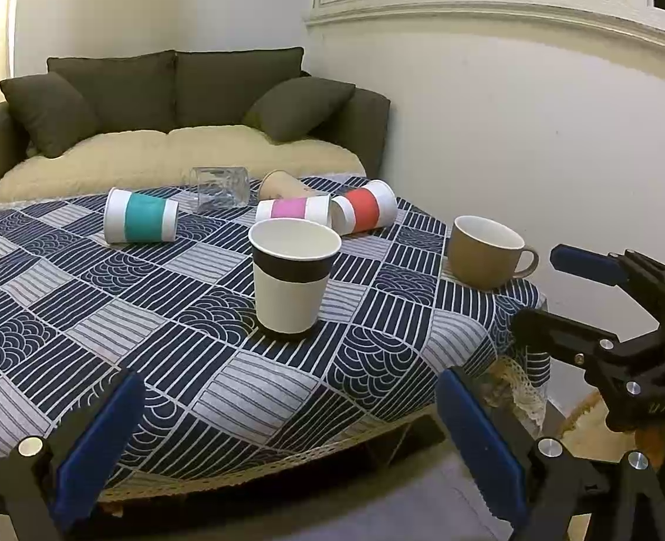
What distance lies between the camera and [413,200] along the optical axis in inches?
44.29

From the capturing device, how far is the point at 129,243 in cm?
42.4

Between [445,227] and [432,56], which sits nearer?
[445,227]

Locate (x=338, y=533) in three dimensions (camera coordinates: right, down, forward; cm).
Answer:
(2.4, 45.3, 50.9)

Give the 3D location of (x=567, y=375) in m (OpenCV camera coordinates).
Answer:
(0.568, 0.245, 0.706)

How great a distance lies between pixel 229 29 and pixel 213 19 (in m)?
0.087

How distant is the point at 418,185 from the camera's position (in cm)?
108.9

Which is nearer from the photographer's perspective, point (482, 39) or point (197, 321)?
point (197, 321)

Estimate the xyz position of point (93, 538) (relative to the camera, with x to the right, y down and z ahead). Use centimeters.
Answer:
(-38.8, 46.0, 38.2)

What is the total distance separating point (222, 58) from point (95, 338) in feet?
4.499

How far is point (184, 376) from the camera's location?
25.8cm

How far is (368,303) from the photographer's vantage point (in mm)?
381

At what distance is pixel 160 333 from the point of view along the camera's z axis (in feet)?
0.965

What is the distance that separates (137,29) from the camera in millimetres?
1117

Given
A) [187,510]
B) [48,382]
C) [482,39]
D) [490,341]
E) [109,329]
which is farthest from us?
[482,39]

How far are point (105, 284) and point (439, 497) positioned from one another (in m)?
0.680

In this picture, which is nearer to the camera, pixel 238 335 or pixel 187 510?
pixel 238 335

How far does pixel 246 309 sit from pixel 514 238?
356mm

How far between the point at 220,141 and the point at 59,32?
0.979 metres

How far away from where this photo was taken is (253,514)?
20.19 inches

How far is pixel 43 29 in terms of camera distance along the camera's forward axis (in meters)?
0.899

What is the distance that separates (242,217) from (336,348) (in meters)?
0.304

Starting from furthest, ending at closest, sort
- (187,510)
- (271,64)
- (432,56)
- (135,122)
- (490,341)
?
1. (271,64)
2. (135,122)
3. (432,56)
4. (187,510)
5. (490,341)
